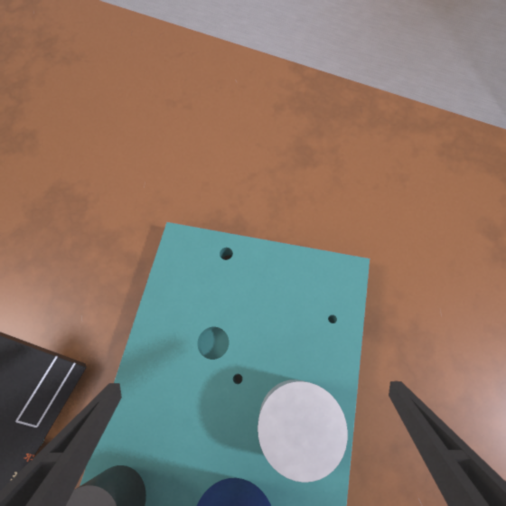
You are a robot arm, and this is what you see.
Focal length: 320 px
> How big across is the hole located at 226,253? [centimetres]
1 centimetre
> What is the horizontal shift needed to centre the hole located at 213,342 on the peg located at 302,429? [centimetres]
6 centimetres
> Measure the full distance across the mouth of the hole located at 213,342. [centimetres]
2 centimetres
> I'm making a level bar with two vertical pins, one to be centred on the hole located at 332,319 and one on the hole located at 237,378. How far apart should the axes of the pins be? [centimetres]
7 centimetres
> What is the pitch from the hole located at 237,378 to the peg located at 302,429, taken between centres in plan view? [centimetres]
4 centimetres
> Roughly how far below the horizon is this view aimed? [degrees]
70°
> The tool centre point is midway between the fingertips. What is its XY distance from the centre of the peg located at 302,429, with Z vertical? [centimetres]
3 centimetres
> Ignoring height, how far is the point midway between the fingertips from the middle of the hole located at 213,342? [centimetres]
4 centimetres
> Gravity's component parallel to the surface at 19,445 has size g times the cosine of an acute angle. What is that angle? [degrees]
54°
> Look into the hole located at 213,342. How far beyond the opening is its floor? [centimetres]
1 centimetre
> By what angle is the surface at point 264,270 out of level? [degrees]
0°
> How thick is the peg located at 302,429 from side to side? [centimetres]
4 centimetres
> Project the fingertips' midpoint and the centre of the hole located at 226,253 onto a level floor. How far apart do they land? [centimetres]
8 centimetres
